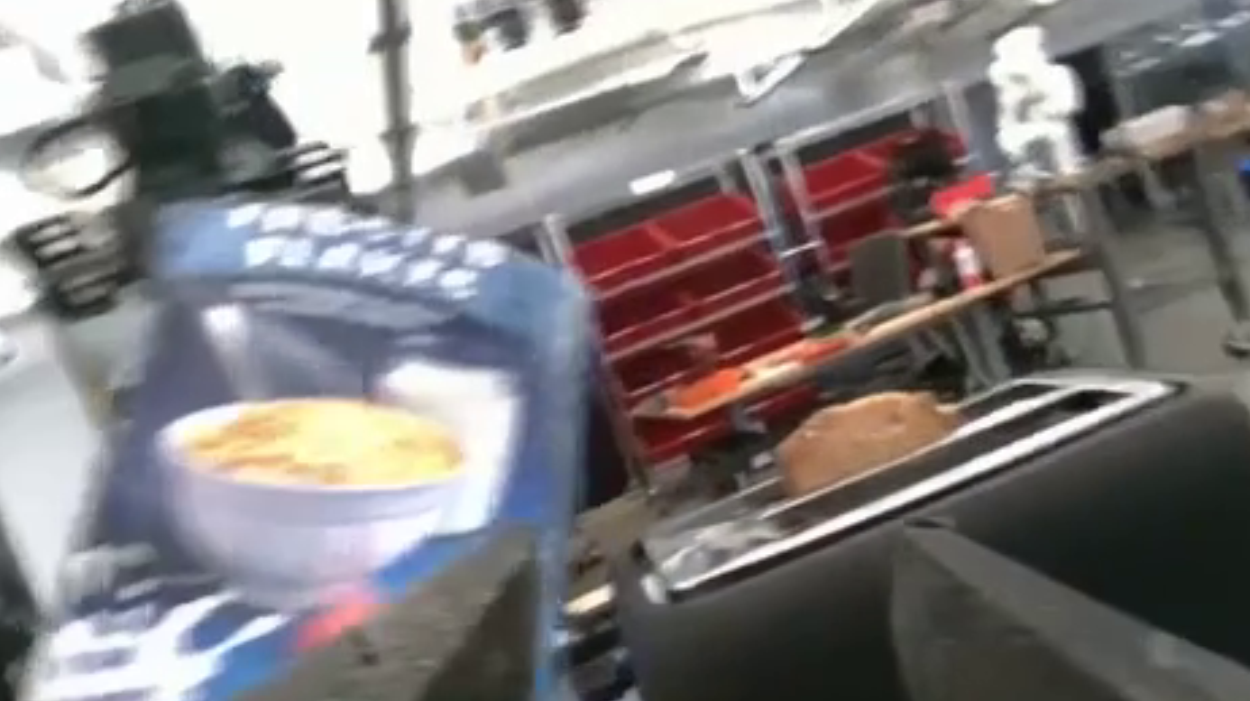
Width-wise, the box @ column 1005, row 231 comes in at 25 cm.
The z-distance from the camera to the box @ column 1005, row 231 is 341 cm.
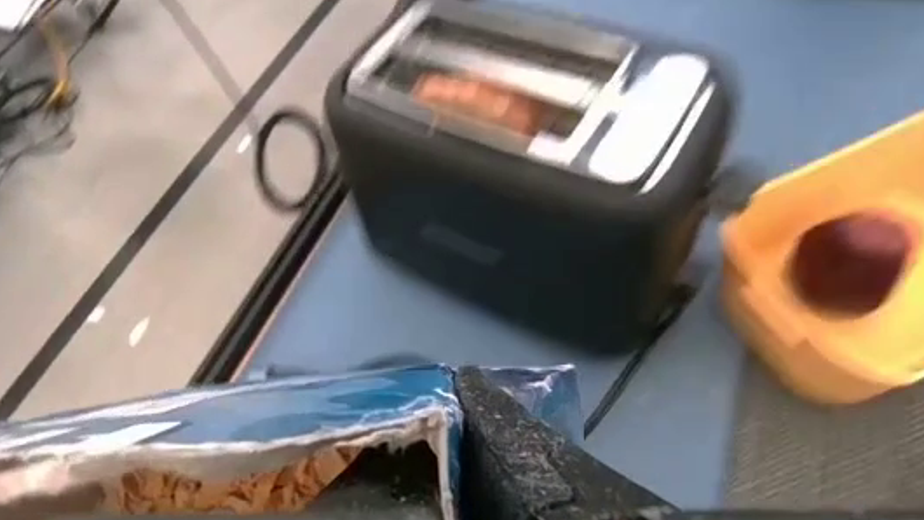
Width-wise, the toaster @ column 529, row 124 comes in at 24 cm.
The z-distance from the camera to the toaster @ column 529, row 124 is 31 cm.
